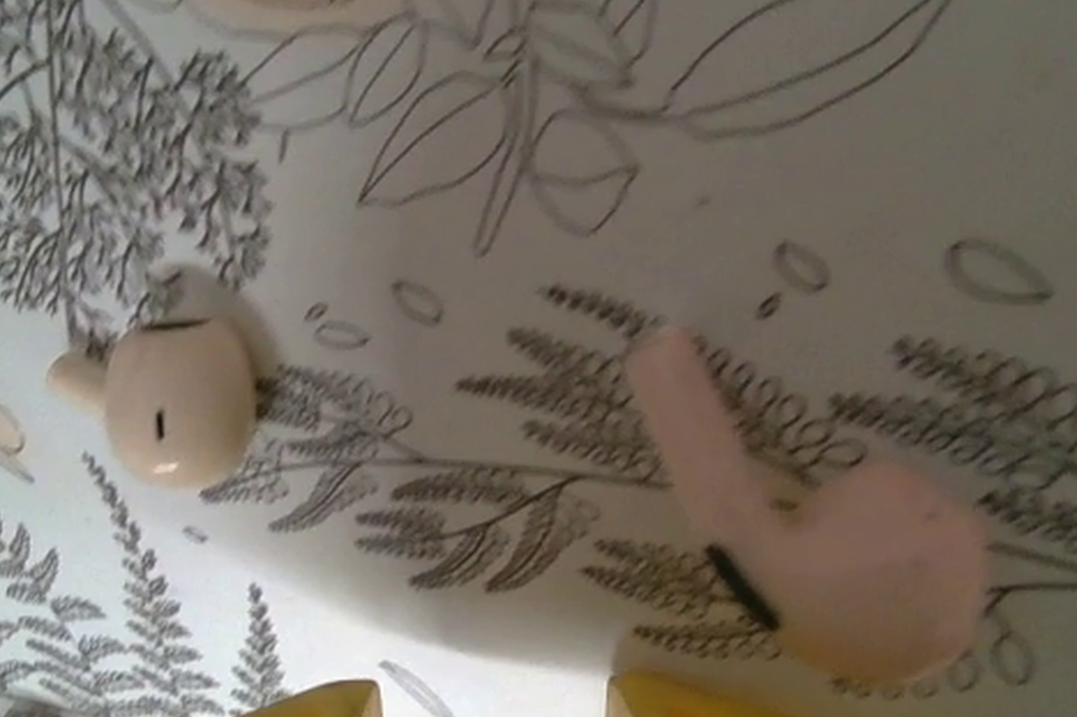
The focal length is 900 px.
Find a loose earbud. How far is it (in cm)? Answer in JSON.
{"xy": [824, 526], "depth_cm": 7.6}
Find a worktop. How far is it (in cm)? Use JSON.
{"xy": [501, 54], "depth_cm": 7.3}
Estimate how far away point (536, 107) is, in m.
0.07
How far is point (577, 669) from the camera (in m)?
0.09
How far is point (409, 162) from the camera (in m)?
0.08
